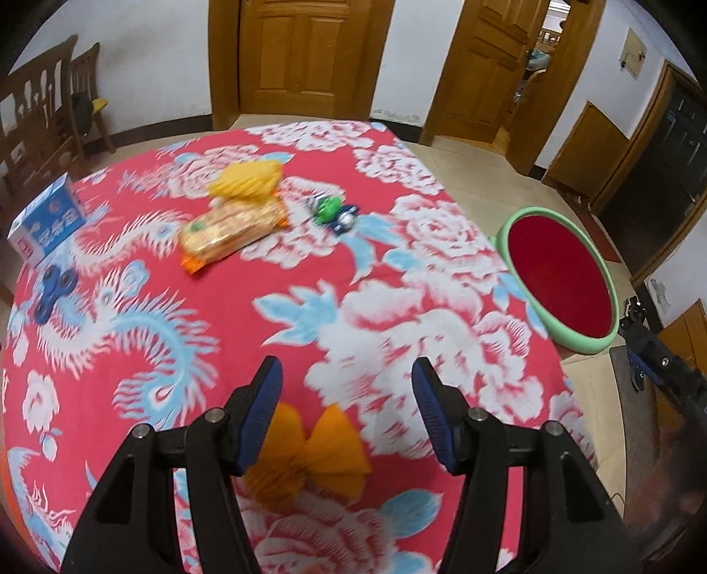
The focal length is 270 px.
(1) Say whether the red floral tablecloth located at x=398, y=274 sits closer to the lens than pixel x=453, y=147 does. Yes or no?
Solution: Yes.
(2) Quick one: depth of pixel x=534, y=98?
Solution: 1331 mm.
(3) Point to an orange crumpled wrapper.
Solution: x=309, y=451
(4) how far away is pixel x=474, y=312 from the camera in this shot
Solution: 205 mm.
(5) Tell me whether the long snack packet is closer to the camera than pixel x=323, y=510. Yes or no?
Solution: No.
